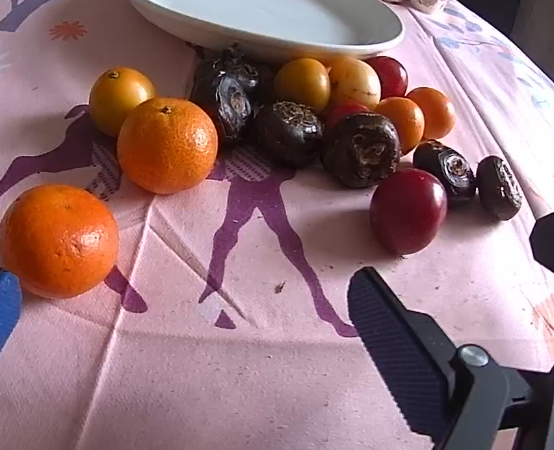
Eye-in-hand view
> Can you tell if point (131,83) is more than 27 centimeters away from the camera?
no
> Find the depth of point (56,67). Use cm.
around 22.6 centimeters
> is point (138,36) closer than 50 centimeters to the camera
yes
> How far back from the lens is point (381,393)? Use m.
around 0.146 meters
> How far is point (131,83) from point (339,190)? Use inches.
around 4.8 inches
